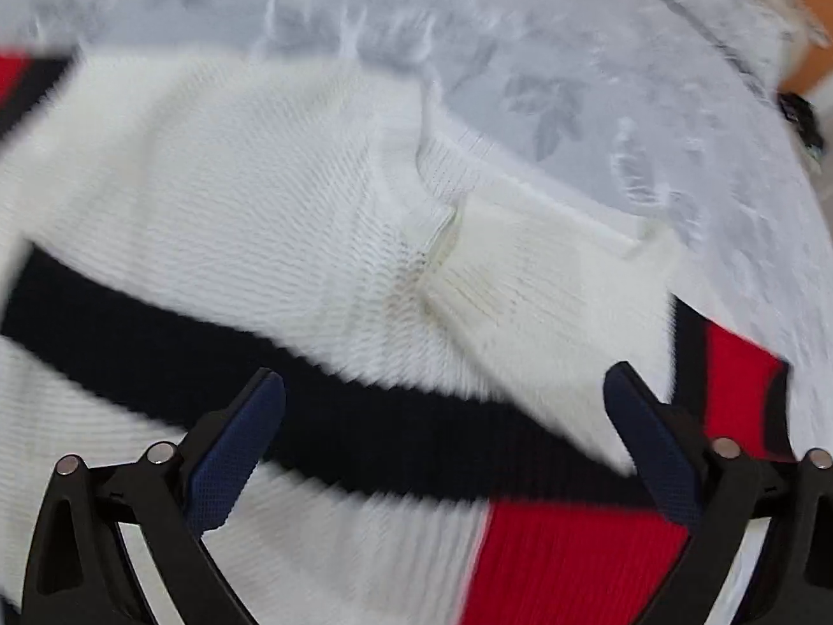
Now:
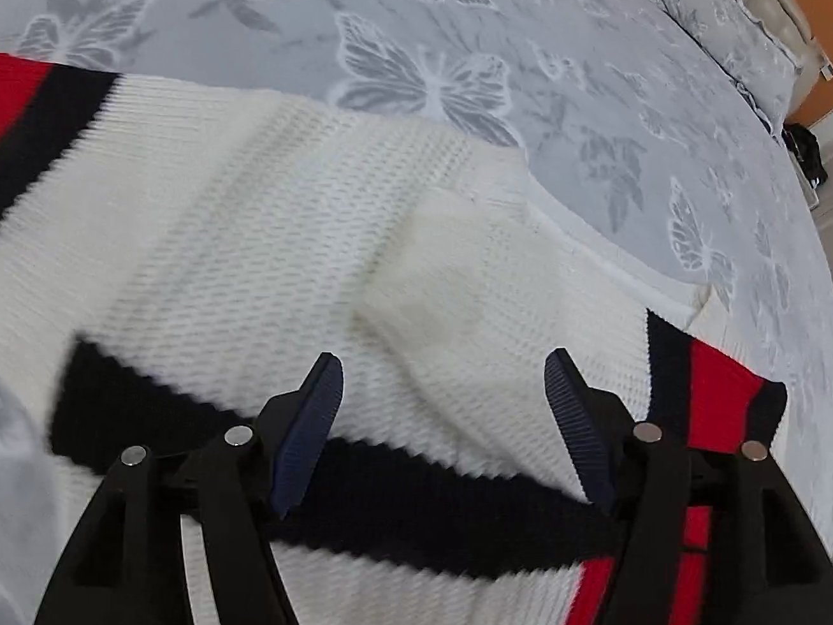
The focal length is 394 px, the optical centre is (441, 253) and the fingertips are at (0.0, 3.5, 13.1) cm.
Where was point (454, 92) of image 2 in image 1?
[371, 42]
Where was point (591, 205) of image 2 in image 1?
[512, 133]
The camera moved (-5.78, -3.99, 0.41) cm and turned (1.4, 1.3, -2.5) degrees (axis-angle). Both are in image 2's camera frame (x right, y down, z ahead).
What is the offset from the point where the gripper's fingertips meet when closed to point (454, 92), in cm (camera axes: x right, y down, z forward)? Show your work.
In image 1: (371, 42)
Lens distortion: too large to triangulate
Depth by eye ≈ 24.4 cm
Right of the camera ≈ 0.8 cm
Down from the camera ≈ -10.6 cm
From the fingertips = (right, down, depth) - fingertips = (0.8, -10.6, 24.4) - (0.0, 3.5, 13.1) = (0.8, -14.1, 11.3) cm
Between the fingers? no
